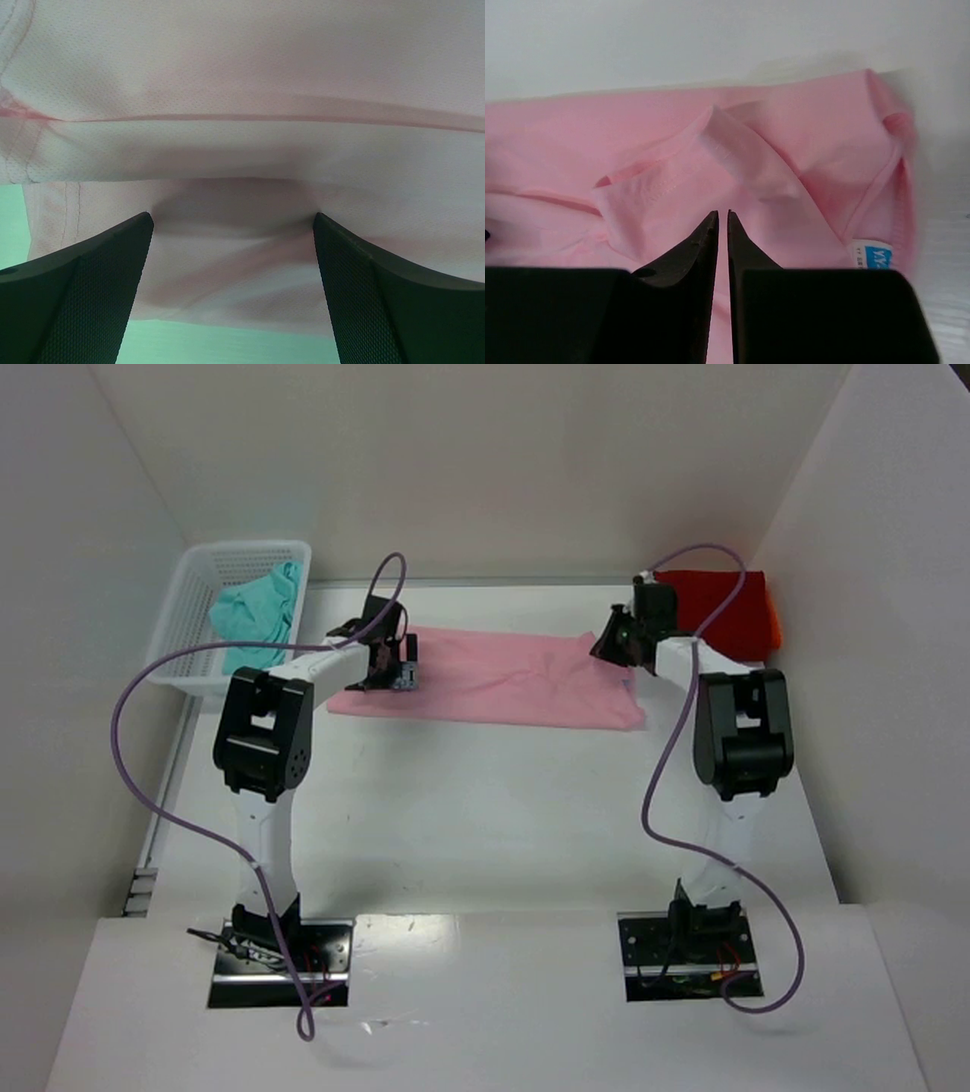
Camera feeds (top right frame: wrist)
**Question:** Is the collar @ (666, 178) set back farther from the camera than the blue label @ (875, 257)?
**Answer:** yes

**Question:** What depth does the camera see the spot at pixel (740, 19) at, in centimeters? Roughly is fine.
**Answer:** 18 centimeters

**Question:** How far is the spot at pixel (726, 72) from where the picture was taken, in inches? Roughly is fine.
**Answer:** 7 inches

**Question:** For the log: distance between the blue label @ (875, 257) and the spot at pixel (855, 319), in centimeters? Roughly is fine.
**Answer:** 15 centimeters

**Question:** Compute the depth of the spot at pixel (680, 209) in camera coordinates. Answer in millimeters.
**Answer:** 195 millimeters

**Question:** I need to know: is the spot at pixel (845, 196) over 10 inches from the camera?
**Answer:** no

